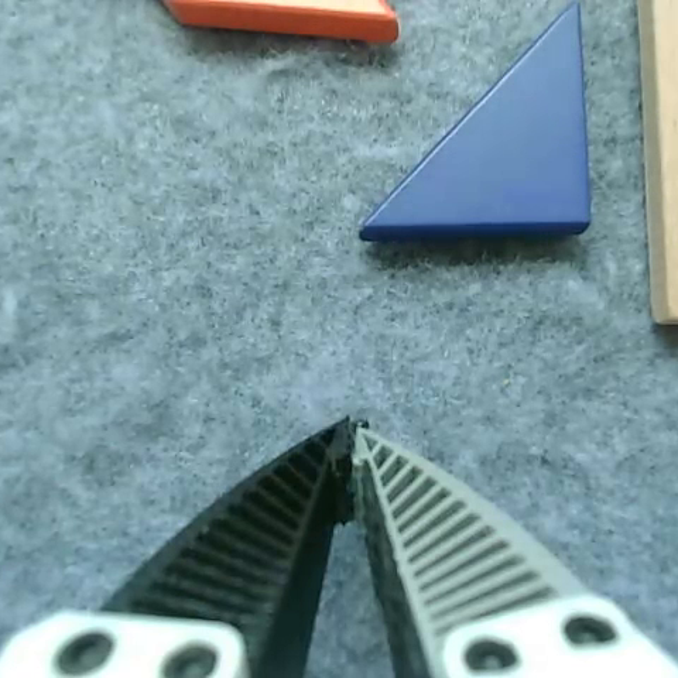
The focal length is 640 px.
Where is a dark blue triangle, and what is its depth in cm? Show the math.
Pixel: (503, 157)
Edges: (465, 116), (583, 229)
Size in the image = sqrt((583 - 465)^2 + (229 - 116)^2) = 163 px
Real size: about 3.3 cm
Distance from the camera = focal length * real size / size in the image = 640 * 3.3 / 163 = 13.0 cm
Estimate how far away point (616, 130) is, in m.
0.138
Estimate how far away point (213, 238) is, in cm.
14.1
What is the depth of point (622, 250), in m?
0.136
